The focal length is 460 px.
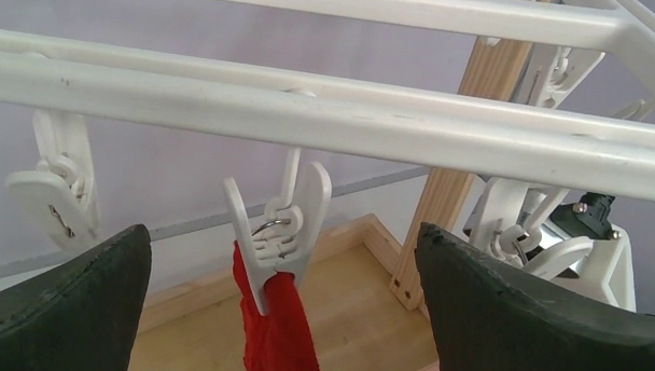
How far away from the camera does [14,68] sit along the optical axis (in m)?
0.106

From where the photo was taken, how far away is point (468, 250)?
11.8 centimetres

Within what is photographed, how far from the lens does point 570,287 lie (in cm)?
20.8

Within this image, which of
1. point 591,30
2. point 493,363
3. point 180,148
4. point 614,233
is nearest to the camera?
point 493,363

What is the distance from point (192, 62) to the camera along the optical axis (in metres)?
0.113

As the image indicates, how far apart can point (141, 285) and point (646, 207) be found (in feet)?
2.594

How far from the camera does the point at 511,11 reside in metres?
0.179

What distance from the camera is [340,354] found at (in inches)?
22.70

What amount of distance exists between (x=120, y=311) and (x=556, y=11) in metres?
0.182

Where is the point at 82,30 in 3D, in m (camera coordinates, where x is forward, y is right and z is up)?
(0.456, -0.255, 0.161)

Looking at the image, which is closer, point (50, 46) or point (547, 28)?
point (50, 46)

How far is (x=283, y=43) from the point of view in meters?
0.590

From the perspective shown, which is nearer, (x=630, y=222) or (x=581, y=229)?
(x=581, y=229)

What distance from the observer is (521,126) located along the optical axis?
0.370 feet

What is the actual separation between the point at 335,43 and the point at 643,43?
19.55 inches

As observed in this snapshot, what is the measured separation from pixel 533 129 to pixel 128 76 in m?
0.097

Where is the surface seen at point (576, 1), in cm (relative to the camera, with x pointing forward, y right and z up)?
(22.4, 11.5, 8.6)

